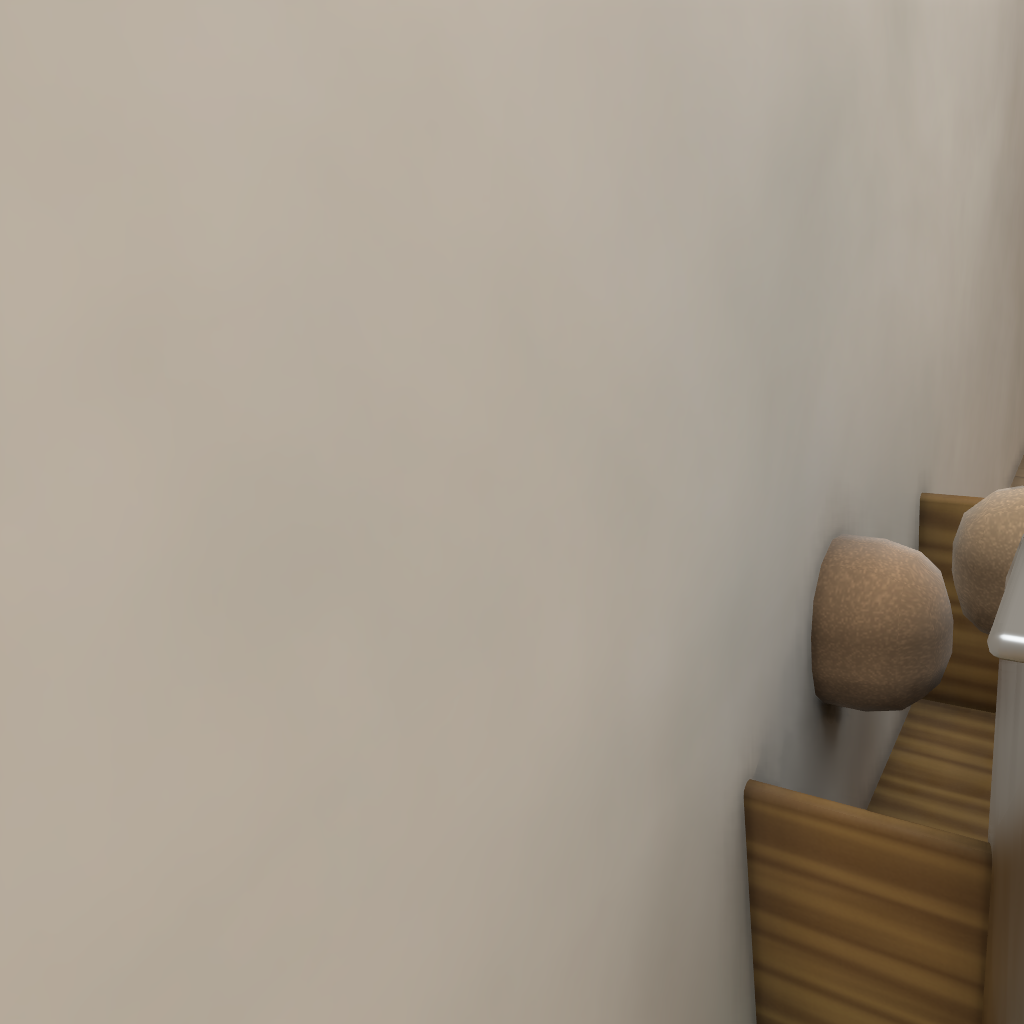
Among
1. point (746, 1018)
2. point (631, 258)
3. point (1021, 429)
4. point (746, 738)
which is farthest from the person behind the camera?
point (1021, 429)

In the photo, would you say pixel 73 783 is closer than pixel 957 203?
Yes

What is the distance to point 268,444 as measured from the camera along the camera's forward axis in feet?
0.666

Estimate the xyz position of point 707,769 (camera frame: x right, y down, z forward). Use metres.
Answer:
(0.092, 0.121, 0.442)

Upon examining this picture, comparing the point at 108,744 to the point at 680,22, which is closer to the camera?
the point at 108,744

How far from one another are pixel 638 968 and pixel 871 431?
0.390 m

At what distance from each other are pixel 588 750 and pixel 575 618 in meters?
0.053

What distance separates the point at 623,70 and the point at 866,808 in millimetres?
621

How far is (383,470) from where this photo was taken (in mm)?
234

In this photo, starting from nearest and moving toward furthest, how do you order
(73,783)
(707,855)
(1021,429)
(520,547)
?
(73,783), (520,547), (707,855), (1021,429)

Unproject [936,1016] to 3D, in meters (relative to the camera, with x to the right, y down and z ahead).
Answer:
(0.214, 0.254, 0.476)

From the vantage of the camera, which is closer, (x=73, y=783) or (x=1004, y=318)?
(x=73, y=783)

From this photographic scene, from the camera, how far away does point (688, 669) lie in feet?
1.347

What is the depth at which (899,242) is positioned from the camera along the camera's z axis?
646 mm

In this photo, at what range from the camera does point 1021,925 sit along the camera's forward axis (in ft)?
1.275

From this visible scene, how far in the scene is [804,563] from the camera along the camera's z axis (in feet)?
1.764

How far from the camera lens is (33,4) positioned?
0.502ft

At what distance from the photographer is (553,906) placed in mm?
330

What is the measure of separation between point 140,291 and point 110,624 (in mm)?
62

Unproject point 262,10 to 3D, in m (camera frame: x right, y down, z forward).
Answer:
(-0.050, -0.101, 0.190)

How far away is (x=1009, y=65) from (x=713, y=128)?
2.522ft

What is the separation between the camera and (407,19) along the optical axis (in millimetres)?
225

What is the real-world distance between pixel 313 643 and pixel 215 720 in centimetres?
3.0
